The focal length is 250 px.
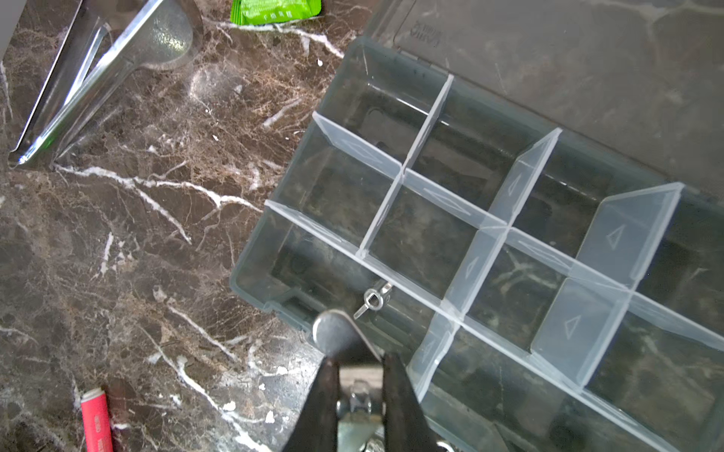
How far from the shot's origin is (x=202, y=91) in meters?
0.25

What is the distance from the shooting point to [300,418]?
0.07m

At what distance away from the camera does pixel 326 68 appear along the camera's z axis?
23.8 cm

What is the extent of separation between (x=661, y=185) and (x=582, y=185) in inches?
1.83

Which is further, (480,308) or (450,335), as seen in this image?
(480,308)

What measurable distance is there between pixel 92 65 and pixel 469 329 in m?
0.41

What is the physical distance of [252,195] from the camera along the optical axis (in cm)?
23.9

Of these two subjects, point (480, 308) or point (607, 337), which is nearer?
point (607, 337)

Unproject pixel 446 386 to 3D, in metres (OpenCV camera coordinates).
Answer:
(0.068, 0.123, 0.205)

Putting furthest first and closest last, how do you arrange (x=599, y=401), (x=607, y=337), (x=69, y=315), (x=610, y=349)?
(x=69, y=315)
(x=610, y=349)
(x=599, y=401)
(x=607, y=337)

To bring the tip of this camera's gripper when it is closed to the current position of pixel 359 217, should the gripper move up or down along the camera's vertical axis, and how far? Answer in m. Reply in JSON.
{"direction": "up", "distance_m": 0.056}

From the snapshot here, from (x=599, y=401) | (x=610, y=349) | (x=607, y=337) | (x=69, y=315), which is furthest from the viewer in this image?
(x=69, y=315)

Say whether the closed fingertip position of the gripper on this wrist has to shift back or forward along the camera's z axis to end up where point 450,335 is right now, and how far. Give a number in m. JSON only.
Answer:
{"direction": "forward", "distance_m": 0.059}

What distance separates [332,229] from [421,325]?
10.5 cm

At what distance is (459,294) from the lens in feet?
0.56

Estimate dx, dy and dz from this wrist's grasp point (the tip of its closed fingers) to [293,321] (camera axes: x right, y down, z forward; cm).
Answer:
(-4.6, 1.2, 8.0)

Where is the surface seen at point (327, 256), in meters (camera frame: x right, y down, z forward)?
(-0.031, 0.027, 0.224)

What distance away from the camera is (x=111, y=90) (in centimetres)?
24.3

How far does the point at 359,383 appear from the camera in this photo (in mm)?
85

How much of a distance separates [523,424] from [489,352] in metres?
0.06

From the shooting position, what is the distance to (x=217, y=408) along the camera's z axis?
0.757 ft

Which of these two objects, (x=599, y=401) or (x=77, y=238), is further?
(x=77, y=238)

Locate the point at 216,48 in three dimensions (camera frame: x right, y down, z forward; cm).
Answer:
(-14.6, -16.5, 25.5)

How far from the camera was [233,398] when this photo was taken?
9.03 inches

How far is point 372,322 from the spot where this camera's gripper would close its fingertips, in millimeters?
125

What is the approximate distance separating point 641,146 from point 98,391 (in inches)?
20.16

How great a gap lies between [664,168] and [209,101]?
39.4 cm
